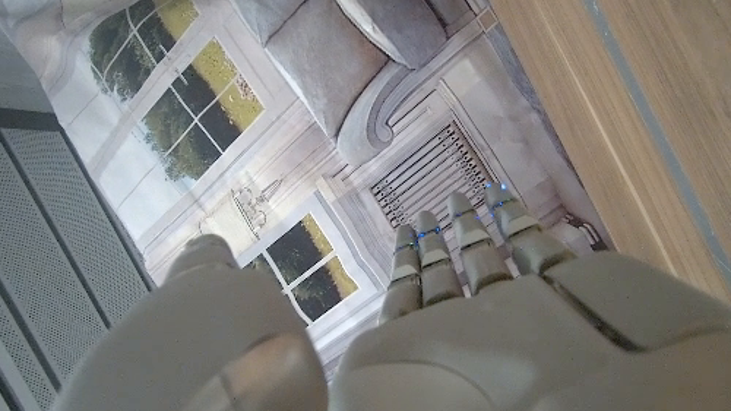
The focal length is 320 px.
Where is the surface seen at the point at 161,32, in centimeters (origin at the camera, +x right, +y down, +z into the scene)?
(-37.9, -29.6, 65.4)

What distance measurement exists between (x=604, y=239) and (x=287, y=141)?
22.38 inches

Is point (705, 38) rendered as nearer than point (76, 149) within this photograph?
Yes

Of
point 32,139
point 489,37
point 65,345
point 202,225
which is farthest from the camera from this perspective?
point 32,139

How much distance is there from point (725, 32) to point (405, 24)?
1.448 feet

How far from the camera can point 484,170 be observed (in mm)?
539

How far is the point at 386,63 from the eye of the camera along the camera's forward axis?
1.826 ft

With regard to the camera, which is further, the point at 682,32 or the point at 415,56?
the point at 415,56

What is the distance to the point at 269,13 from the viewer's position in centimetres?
59.2

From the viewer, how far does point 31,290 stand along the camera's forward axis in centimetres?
116.7

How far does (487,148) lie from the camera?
533mm

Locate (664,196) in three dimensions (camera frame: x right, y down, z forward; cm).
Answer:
(28.4, -0.7, 28.6)

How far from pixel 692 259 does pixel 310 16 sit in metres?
0.604

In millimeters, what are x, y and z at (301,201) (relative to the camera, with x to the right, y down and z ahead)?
(-118, -6, 632)

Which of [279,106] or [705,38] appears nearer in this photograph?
[705,38]

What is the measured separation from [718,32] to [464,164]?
0.386 metres

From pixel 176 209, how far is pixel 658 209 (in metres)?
0.797

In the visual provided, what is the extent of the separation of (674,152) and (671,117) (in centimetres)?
3.2

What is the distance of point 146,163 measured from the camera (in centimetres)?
70.8

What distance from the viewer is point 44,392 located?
1091 millimetres

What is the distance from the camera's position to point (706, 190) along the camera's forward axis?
22.6 centimetres

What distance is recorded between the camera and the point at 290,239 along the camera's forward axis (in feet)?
2.117

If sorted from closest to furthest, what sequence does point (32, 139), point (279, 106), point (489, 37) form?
point (489, 37), point (279, 106), point (32, 139)
